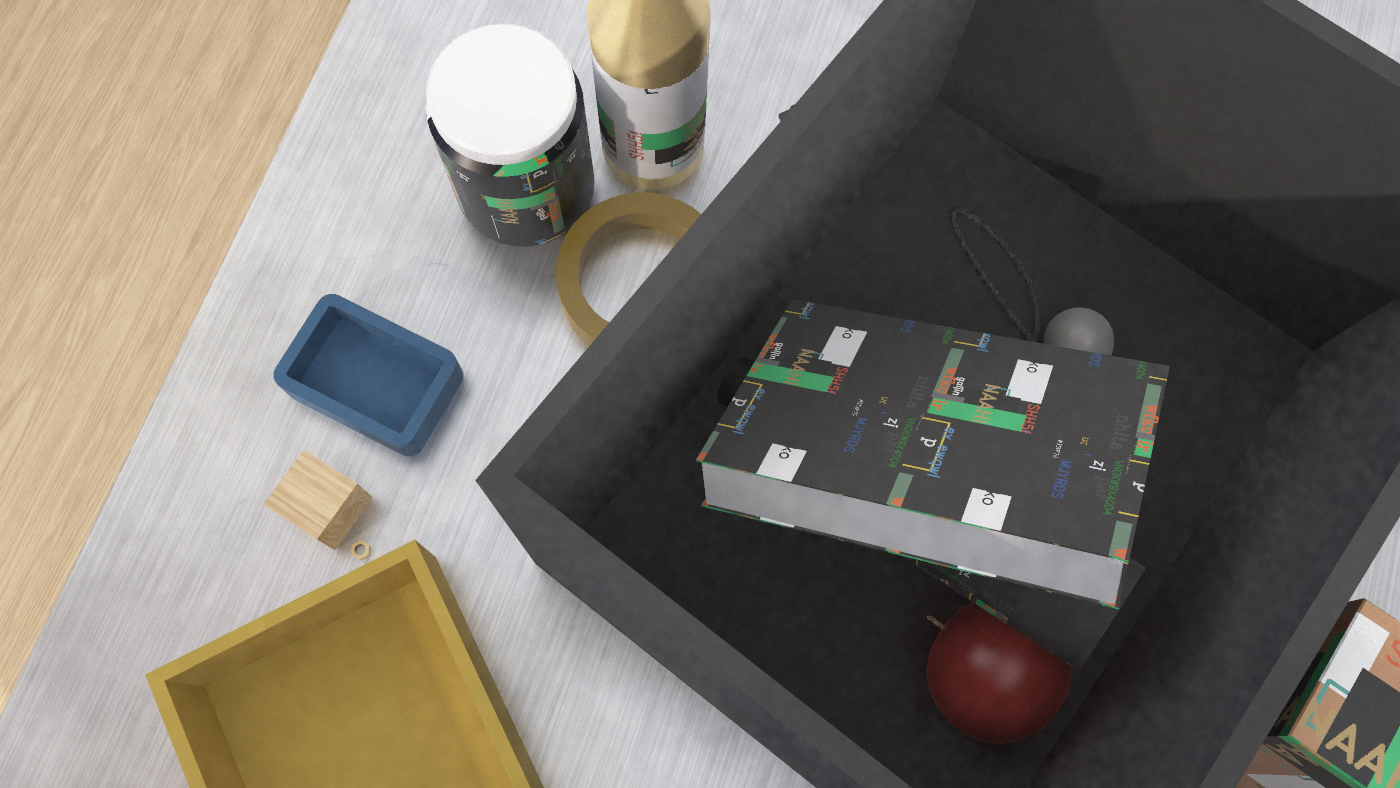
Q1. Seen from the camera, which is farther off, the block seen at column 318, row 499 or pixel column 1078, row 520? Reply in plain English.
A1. For the block seen at column 318, row 499 versus pixel column 1078, row 520, the deeper object is the block seen at column 318, row 499.

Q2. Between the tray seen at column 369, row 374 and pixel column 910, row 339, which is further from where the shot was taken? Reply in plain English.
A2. As for pixel column 910, row 339 and the tray seen at column 369, row 374, the farther away is the tray seen at column 369, row 374.

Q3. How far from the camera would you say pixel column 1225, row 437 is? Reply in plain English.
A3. The camera's distance to pixel column 1225, row 437 comes out to 716 millimetres.

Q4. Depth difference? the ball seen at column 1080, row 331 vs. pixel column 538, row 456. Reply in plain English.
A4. The extra depth of the ball seen at column 1080, row 331 over pixel column 538, row 456 is 199 millimetres.

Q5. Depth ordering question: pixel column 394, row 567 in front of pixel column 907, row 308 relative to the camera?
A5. Yes

